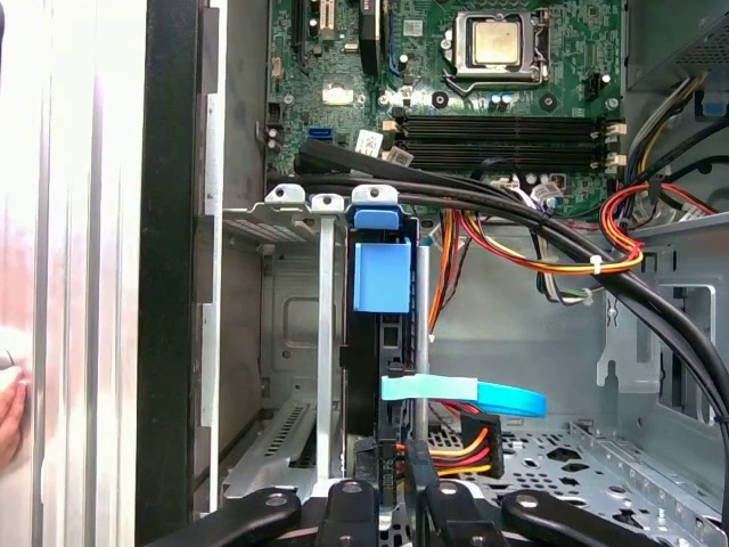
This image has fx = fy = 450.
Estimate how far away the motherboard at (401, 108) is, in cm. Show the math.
Real size ≈ 24.4 cm
Opposite edges: (268, 108), (621, 108)
Apparent size = 621 - 268 = 353 px
Depth = focal length × real size / apparent size = 450 × 24.4 / 353 = 31.1 cm
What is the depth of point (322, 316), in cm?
17.5
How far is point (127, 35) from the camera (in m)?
0.334
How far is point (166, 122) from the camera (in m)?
0.156
